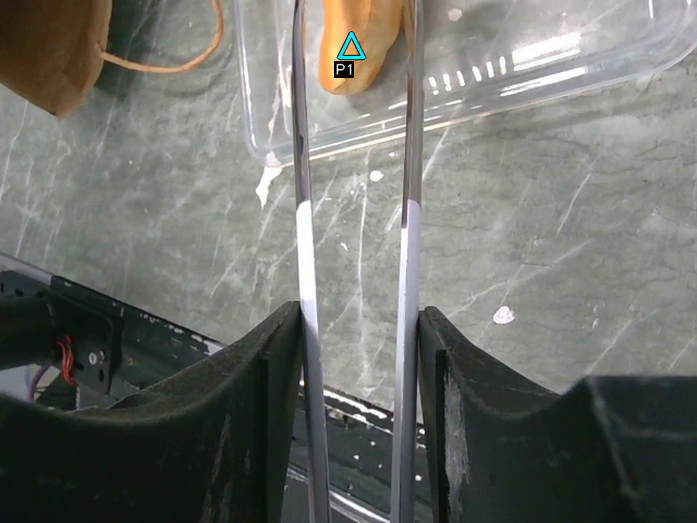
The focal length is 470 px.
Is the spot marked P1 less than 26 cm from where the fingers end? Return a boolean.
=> True
